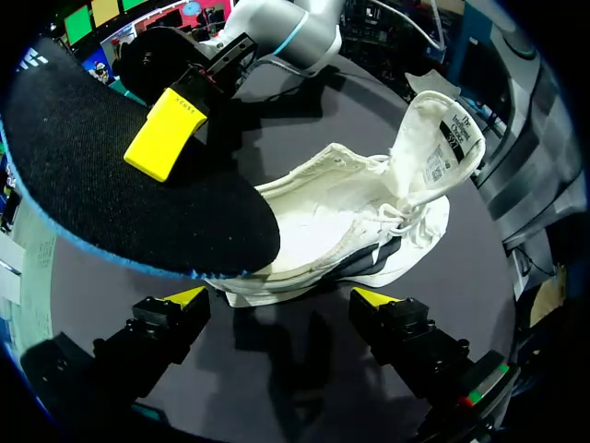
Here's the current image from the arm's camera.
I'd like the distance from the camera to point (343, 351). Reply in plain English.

162 mm from the camera.

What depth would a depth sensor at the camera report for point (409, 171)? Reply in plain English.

132 mm from the camera.

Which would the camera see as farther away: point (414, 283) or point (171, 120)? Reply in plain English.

Point (414, 283) is further away.

